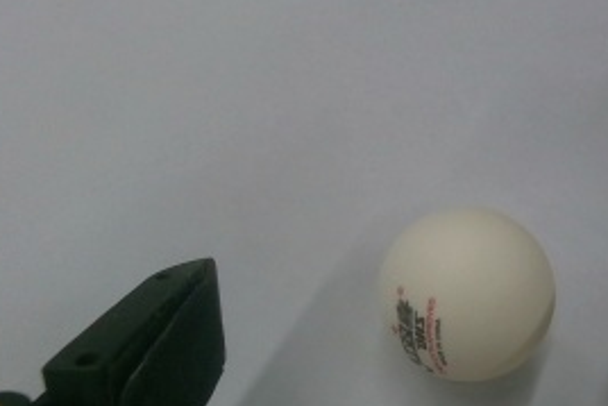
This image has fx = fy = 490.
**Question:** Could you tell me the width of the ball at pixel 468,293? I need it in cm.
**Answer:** Approx. 4 cm

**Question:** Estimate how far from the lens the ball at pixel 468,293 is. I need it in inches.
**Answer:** Approx. 4 in

